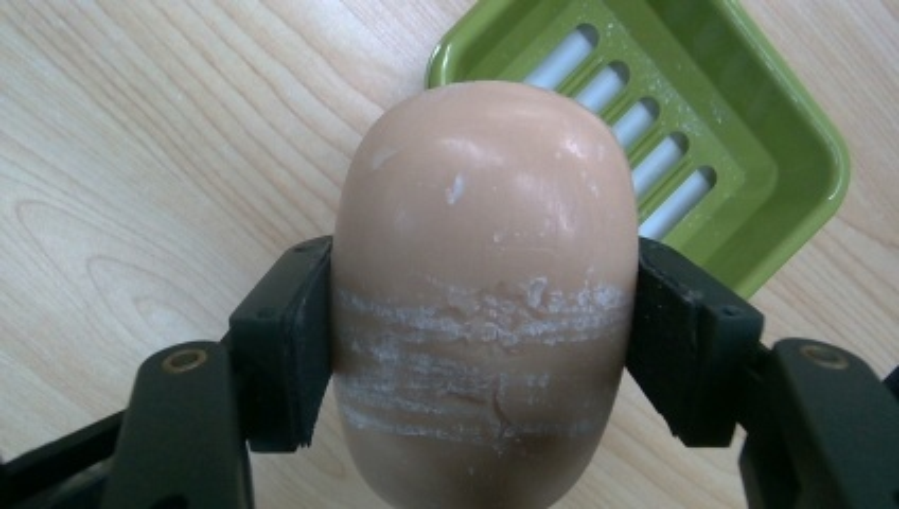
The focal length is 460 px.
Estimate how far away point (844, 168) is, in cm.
14.6
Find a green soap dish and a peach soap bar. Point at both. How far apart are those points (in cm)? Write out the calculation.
Green soap dish: pixel (732, 128), depth ≈ 16.6 cm
Peach soap bar: pixel (488, 276), depth ≈ 7.4 cm
Gap in the image plane ≈ 10.8 cm
Depth gap = 16.6 - 7.4 = 9.2 cm
Total distance = sqrt(gap in the image plane^2 + depth gap^2) = sqrt(10.8^2 + 9.2^2) = 14.2 cm
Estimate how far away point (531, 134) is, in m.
0.075
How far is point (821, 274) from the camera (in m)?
0.186
